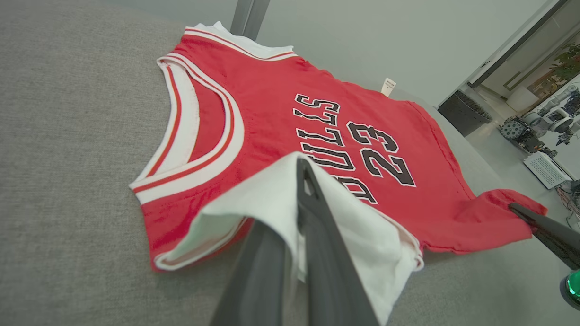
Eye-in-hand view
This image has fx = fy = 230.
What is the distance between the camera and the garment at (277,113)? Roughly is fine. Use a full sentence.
The depth of the garment at (277,113) is 25 cm.

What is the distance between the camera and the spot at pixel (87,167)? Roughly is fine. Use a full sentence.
The depth of the spot at pixel (87,167) is 14 cm.

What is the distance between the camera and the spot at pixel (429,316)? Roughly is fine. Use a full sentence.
The depth of the spot at pixel (429,316) is 20 cm.

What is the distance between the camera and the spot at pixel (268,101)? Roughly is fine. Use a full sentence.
The depth of the spot at pixel (268,101) is 26 cm.

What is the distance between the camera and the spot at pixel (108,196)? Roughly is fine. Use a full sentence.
The depth of the spot at pixel (108,196) is 13 cm.

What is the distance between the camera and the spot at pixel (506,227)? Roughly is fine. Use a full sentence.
The depth of the spot at pixel (506,227) is 25 cm.

